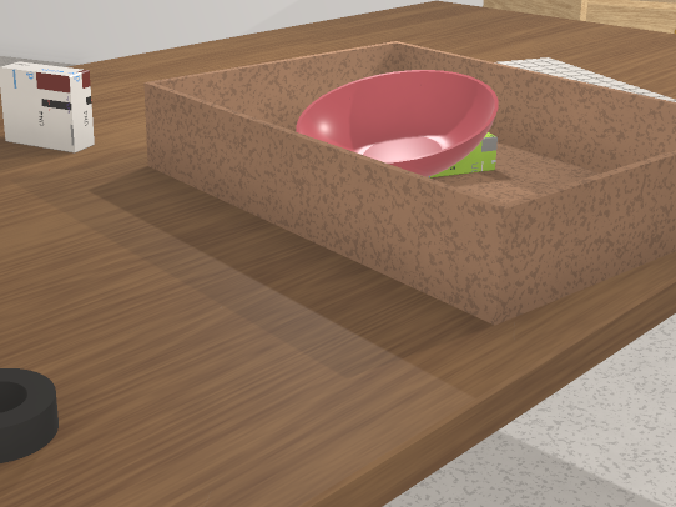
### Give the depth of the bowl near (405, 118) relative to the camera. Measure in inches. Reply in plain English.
35.0 inches or so.

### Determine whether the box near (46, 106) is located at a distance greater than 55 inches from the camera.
No

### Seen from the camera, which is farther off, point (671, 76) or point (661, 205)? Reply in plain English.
Point (671, 76) is farther.

